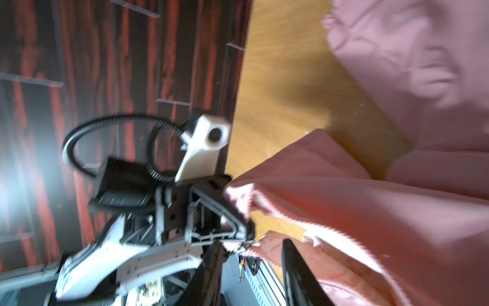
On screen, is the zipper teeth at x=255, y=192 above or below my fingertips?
above

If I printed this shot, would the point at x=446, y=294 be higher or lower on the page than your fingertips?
lower

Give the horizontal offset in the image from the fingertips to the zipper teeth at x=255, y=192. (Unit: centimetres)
right: 0.7 centimetres

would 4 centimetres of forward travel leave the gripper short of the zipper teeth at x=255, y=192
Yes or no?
yes

